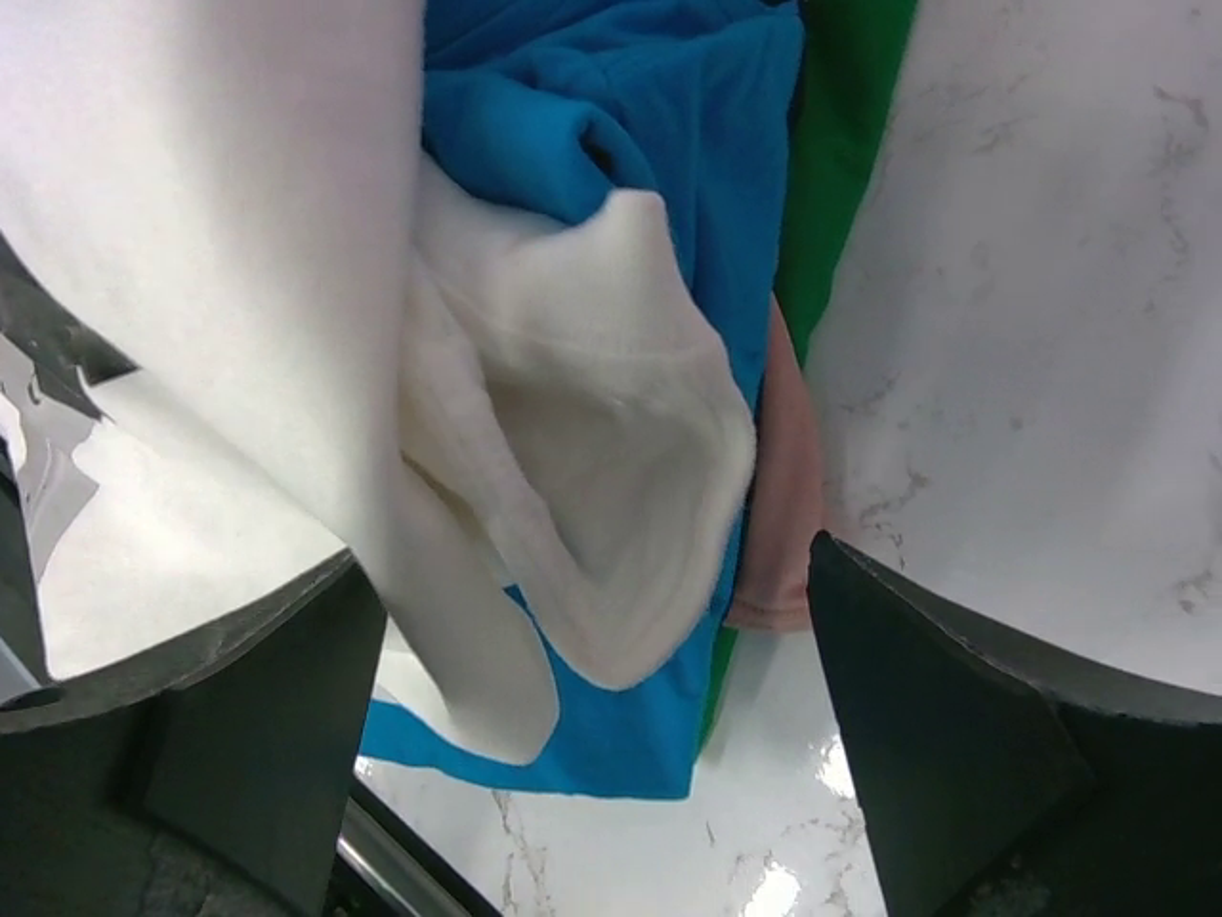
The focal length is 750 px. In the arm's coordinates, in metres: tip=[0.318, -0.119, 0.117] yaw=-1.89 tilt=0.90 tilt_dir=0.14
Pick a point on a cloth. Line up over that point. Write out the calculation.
Cloth: pixel (787, 491)
Going straight down, the gripper lands at: (597, 564)
Offset right in the image ≈ 0.016 m
Offset up in the image ≈ 0.006 m
Image right, in the arm's axes = (cos(yaw), sin(yaw)) = (cos(-1.89), sin(-1.89)) = (-0.314, -0.949)
Image up, in the arm's axes = (-sin(yaw), cos(yaw)) = (0.949, -0.314)
Move = offset right × image right + offset up × image up = 0.016 × (-0.314, -0.949) + 0.006 × (0.949, -0.314) = (0.001, -0.017) m
Goal = tip + move = (0.318, -0.119) + (0.001, -0.017) = (0.319, -0.136) m
Length of the move = √(0.001² + (-0.017)²) = 0.017 m
Lined up before the move (within 0.02 m)? 0.017 < 0.02, so yes
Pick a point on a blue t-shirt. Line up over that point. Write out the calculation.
Blue t-shirt: pixel (562, 104)
Going straight down, the gripper lands at: (597, 564)
Offset right in the image ≈ 0.013 m, ignoring height (the point only appears left of the landing spot because of the viewpoint)
Offset up in the image ≈ 0.077 m
Image right, in the arm's axes = (cos(yaw), sin(yaw)) = (cos(-1.89), sin(-1.89)) = (-0.314, -0.949)
Image up, in the arm's axes = (-sin(yaw), cos(yaw)) = (0.949, -0.314)
Move = offset right × image right + offset up × image up = 0.013 × (-0.314, -0.949) + 0.077 × (0.949, -0.314) = (0.069, -0.037) m
Goal = tip + move = (0.318, -0.119) + (0.069, -0.037) = (0.387, -0.156) m
Length of the move = √(0.069² + (-0.037)²) = 0.078 m
Lined up before the move (within 0.02 m)? 0.078 ≥ 0.02, so no
